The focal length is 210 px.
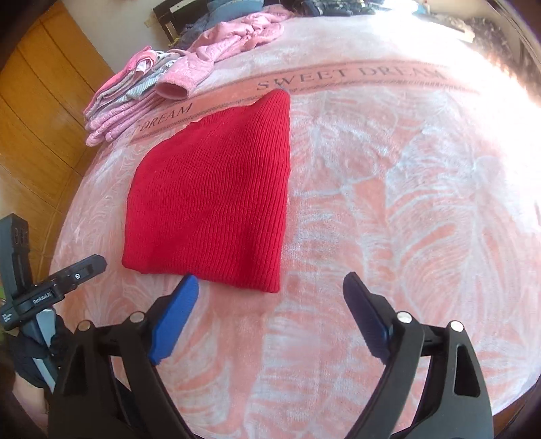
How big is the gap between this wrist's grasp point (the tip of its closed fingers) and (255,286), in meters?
0.048

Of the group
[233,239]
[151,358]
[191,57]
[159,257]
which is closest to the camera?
[151,358]

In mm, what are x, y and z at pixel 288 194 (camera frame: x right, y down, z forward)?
(18, -29, 218)

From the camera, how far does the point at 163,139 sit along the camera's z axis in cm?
38.6

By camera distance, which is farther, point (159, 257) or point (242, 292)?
point (159, 257)

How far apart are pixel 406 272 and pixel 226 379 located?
18.8 centimetres

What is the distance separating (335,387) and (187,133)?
1.191 ft

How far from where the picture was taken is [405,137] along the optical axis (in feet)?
0.664

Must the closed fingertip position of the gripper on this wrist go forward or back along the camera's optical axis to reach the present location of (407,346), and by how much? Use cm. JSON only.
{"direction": "back", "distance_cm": 7.8}

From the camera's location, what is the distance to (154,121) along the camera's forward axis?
0.466m

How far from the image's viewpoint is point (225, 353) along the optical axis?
0.162 m

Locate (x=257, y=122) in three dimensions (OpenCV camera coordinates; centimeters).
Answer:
(-1.7, -11.7, 22.6)

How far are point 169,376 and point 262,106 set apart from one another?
1.153 ft

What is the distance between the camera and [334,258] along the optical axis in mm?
173

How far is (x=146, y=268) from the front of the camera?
0.209m

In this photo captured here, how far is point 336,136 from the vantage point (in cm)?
23.5

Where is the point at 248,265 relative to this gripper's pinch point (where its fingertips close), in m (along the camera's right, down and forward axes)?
(-0.021, 0.001, 0.044)

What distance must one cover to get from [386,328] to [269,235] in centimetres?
12.4

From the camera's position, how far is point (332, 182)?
20.8cm

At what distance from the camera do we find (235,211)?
0.190m

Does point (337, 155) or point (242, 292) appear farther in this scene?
point (337, 155)

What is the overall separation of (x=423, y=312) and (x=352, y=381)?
8.1 cm

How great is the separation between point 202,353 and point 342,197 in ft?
0.689

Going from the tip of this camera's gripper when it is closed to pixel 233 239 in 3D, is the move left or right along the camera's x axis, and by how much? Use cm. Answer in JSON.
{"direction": "left", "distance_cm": 3.5}

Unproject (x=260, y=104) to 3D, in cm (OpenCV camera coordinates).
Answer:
(-1.5, -16.4, 25.7)

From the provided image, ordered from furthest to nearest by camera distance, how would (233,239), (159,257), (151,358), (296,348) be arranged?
(159,257) > (233,239) > (296,348) > (151,358)

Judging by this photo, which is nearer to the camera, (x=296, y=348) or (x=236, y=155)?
(x=296, y=348)
